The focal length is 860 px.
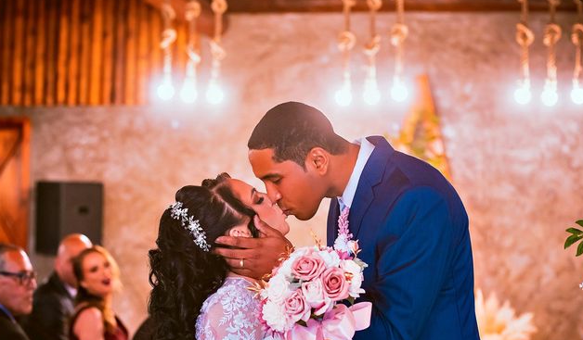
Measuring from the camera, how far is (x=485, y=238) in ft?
23.6

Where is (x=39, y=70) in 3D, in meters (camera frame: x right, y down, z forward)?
(-2.34, -0.92, 7.96)

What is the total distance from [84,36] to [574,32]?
4257mm

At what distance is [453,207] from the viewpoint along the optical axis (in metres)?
2.50

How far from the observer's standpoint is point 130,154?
7807mm

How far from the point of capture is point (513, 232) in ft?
23.6

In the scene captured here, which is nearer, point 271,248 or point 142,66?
point 271,248

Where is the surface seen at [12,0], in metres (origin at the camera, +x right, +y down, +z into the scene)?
(-2.62, -1.60, 8.06)

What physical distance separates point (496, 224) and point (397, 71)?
168 centimetres

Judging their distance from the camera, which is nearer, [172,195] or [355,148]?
[355,148]

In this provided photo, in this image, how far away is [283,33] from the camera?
7.58 meters

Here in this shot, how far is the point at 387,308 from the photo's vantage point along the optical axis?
235cm

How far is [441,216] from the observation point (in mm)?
2421

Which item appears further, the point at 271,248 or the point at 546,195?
the point at 546,195

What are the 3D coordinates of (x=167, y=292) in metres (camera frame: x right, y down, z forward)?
(-0.41, 0.40, 2.80)

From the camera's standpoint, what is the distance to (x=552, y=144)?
23.6 feet

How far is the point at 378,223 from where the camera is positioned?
8.16 ft

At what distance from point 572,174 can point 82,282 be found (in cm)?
414

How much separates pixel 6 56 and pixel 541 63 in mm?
4830

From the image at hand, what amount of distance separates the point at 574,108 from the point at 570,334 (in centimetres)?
187

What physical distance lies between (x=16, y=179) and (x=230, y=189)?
5.74 metres
